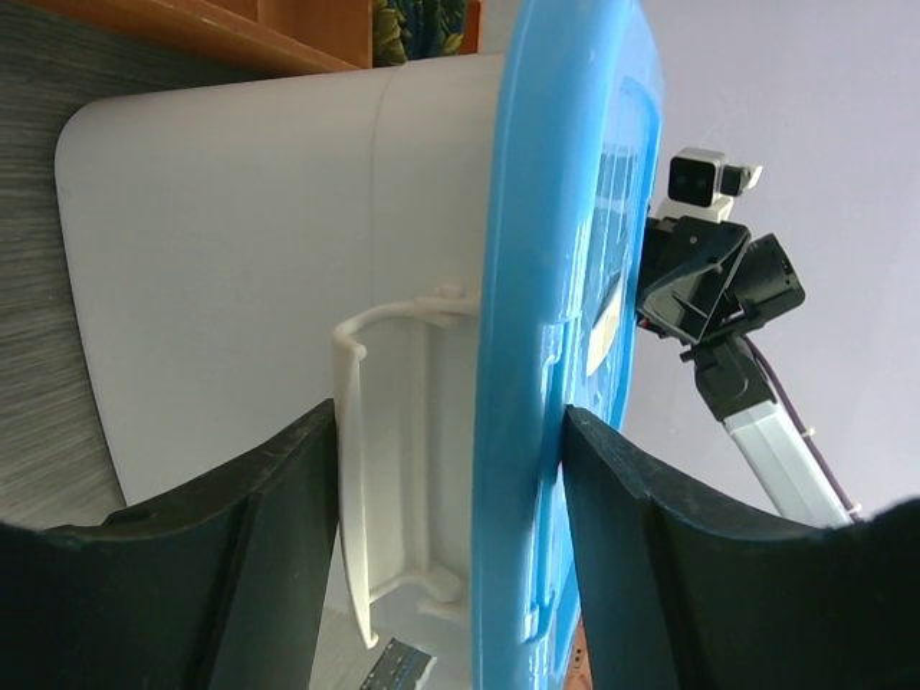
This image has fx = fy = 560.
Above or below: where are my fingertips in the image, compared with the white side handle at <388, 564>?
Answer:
above
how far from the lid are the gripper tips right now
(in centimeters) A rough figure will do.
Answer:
8 centimeters
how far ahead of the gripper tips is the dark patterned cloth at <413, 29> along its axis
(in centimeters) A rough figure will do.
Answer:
26 centimeters
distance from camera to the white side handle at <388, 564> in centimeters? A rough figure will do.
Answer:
15 centimeters
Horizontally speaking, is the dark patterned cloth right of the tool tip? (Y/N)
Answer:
N
